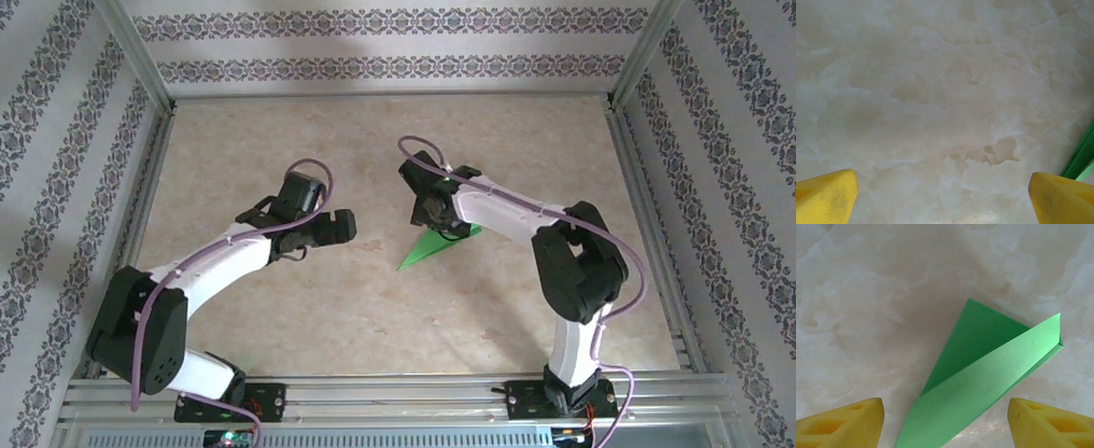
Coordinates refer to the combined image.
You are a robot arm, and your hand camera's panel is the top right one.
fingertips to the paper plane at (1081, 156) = 0.204 metres
